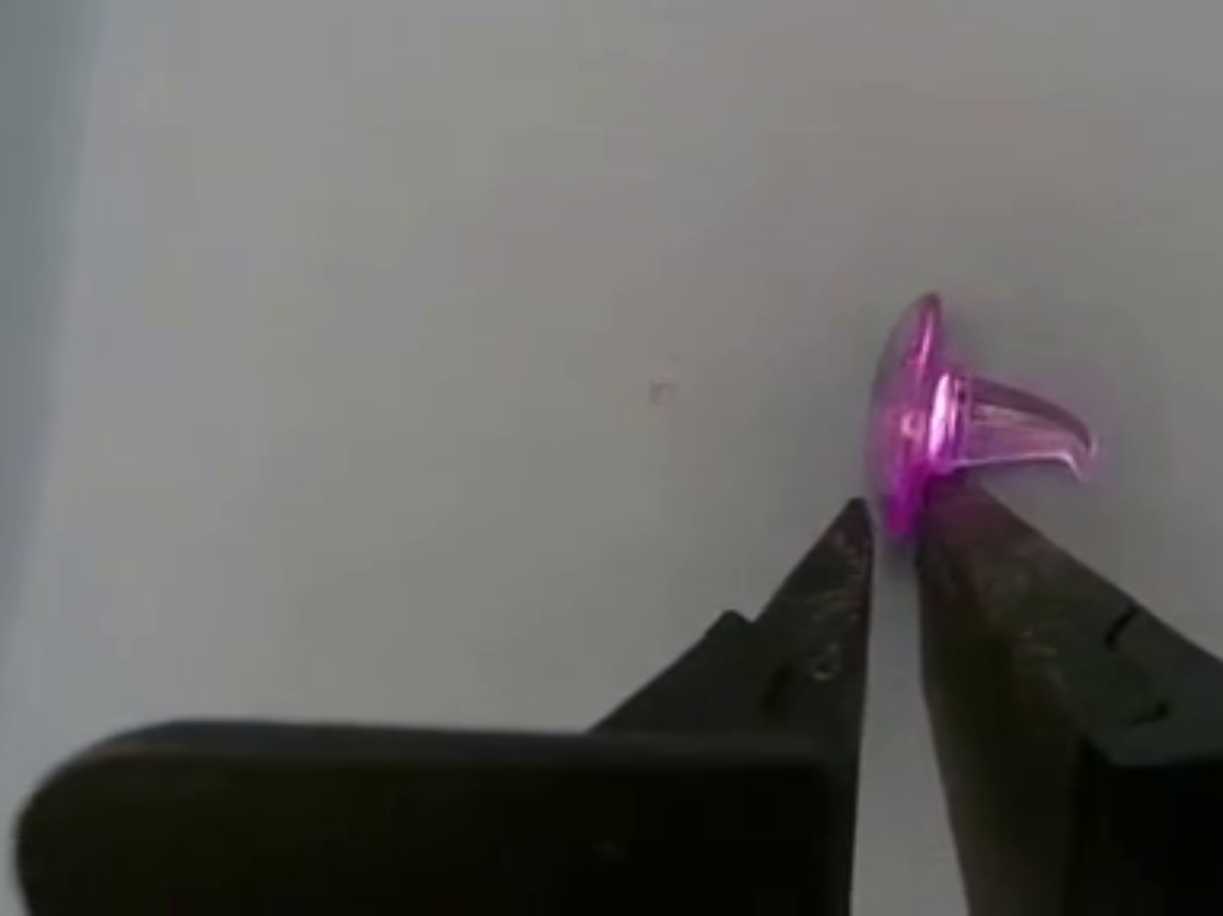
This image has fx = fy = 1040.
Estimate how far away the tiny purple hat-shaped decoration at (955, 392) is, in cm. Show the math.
True size: about 1.8 cm
Opposite edges: (920, 298), (984, 468)
Apparent size = sqrt((984 - 920)^2 + (468 - 298)^2) = 182 px
Distance = focal length * true size / apparent size = 1040 * 1.8 / 182 = 10.3 cm
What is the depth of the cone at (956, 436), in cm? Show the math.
True size: about 1.8 cm
Opposite edges: (886, 516), (1002, 385)
Apparent size = sqrt((1002 - 886)^2 + (516 - 385)^2) = 175 px
Distance = focal length * true size / apparent size = 1040 * 1.8 / 175 = 10.7 cm
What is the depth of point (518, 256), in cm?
11.3
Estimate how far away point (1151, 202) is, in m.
0.10
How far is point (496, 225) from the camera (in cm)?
11.4
